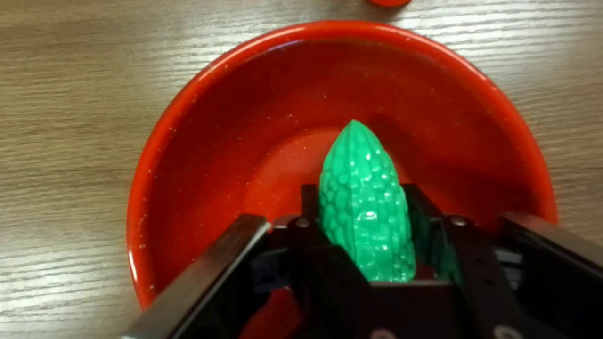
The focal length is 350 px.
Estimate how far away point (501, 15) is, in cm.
18.2
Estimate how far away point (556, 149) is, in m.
0.182
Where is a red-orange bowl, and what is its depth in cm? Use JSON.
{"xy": [256, 117], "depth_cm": 17.0}
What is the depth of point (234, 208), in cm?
18.5
